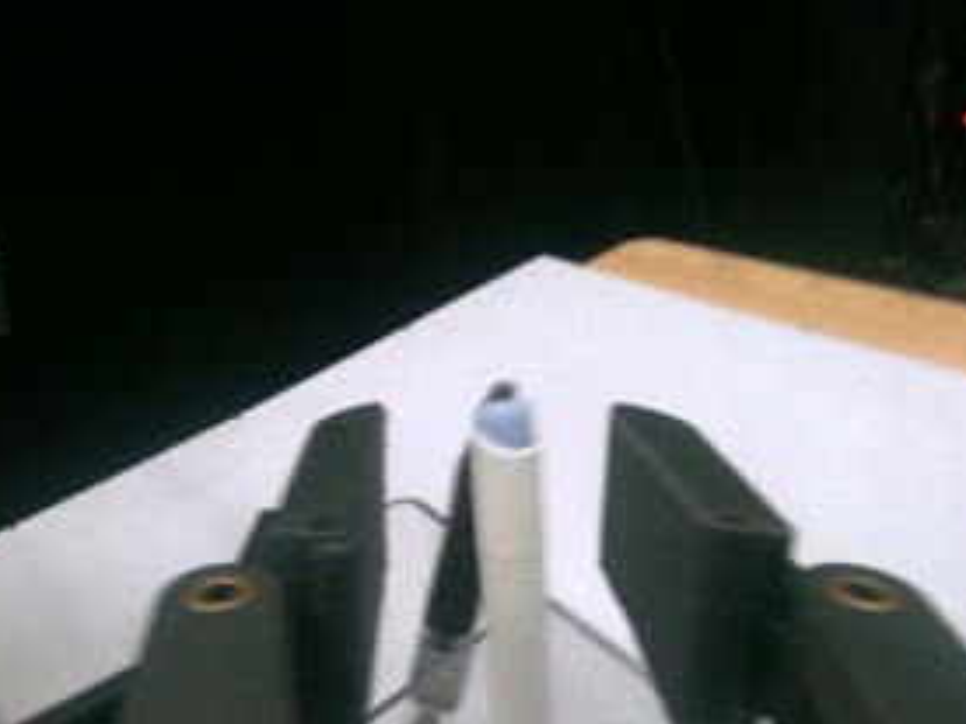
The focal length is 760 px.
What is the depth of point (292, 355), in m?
1.114
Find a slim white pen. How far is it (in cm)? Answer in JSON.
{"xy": [502, 435], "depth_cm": 13.5}
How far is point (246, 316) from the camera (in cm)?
105.0
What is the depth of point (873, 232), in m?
1.372
